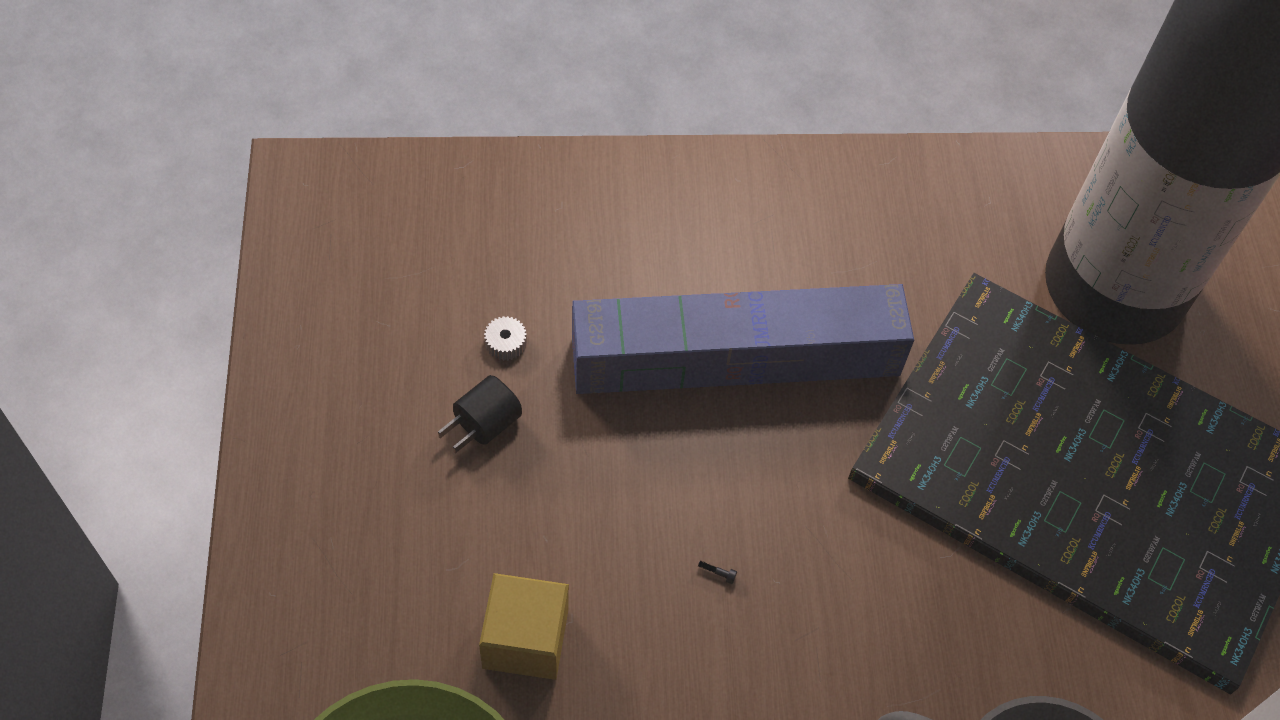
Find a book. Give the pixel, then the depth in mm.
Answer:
[1090, 478], 845 mm

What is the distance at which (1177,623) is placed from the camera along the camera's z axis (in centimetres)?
80.4

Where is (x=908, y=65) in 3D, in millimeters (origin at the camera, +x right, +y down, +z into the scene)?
(355, -389, 2006)

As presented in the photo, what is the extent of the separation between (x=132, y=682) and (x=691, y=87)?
99.3 centimetres

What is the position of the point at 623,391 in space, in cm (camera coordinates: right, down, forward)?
(-0.9, 1.8, 87.2)

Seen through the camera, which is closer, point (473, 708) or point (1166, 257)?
point (473, 708)

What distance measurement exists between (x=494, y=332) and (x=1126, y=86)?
1.384 m

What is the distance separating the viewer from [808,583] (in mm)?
819

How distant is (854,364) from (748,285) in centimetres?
8.7

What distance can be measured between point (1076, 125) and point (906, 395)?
1220mm

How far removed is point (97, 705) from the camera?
59.62 inches

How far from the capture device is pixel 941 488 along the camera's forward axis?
0.838 meters

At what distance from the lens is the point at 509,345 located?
874 millimetres

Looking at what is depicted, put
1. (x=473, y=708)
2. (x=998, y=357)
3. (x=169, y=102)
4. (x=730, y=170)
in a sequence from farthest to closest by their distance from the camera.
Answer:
(x=169, y=102) → (x=730, y=170) → (x=998, y=357) → (x=473, y=708)

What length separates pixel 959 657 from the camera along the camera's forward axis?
802 millimetres

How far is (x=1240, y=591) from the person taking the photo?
2.673 feet

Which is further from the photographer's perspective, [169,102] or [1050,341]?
[169,102]

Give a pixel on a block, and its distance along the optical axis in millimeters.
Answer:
(524, 626), 759 millimeters

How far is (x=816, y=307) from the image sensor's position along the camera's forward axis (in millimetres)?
858
